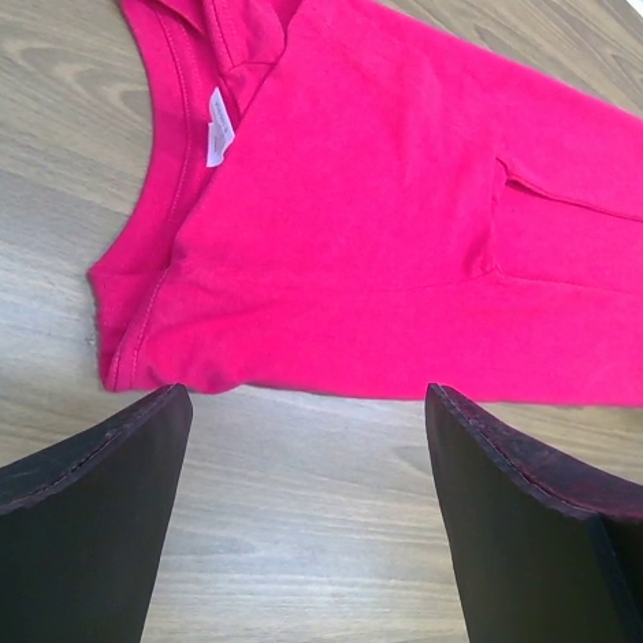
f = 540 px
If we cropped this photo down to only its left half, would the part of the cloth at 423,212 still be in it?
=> No
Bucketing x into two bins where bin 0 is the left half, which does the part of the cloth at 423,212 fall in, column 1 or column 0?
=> Column 1
